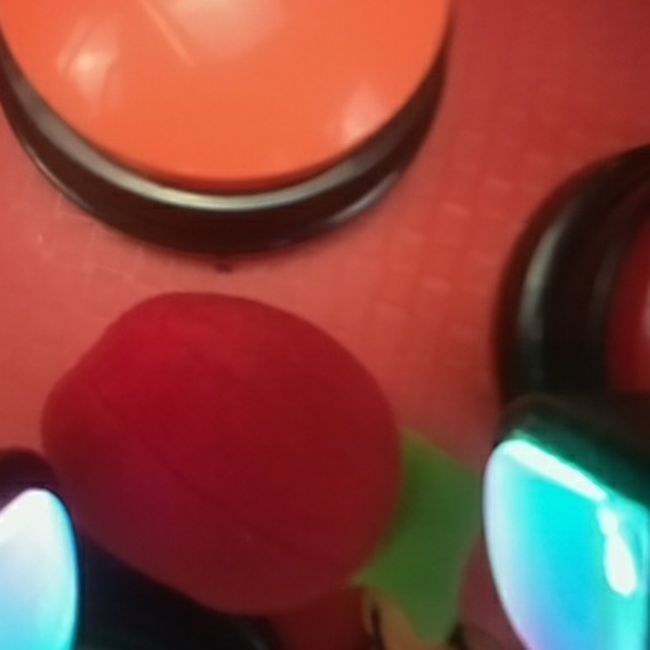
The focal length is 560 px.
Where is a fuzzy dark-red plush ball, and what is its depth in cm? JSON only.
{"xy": [218, 446], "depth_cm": 7.2}
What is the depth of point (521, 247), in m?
0.12
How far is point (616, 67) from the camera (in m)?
0.13
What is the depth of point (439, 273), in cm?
11.9
